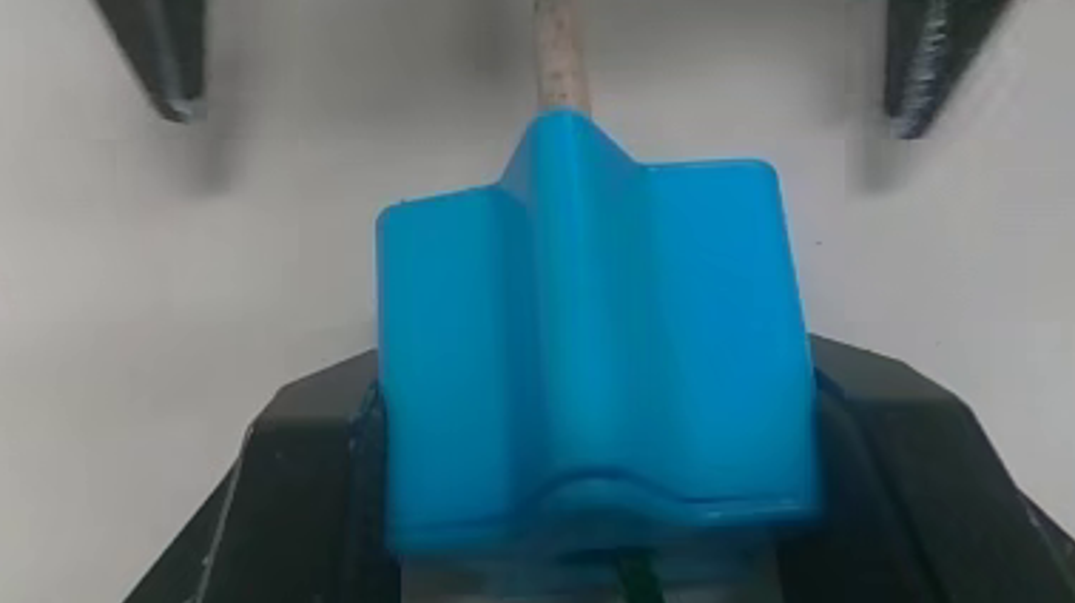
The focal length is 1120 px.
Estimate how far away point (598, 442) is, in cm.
7.1
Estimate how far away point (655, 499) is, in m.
0.072
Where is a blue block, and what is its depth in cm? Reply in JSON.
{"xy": [598, 382], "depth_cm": 7.3}
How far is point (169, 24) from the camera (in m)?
0.100
